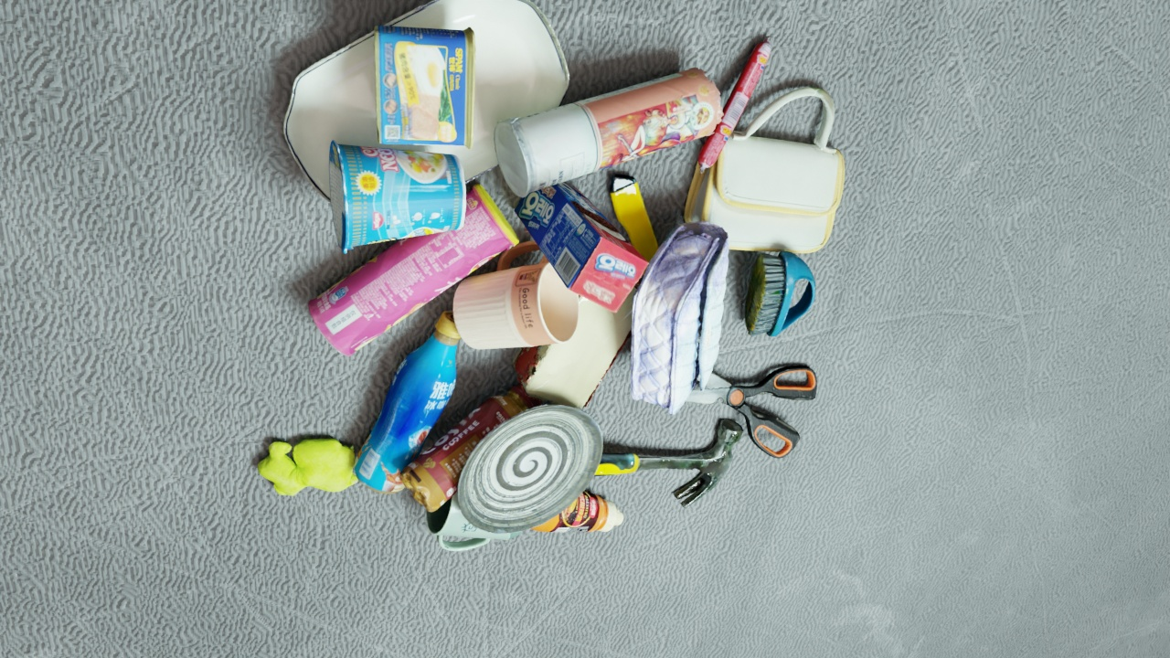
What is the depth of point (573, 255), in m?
0.766
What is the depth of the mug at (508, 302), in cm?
86.7
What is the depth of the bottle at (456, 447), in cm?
93.8
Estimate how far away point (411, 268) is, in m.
0.807
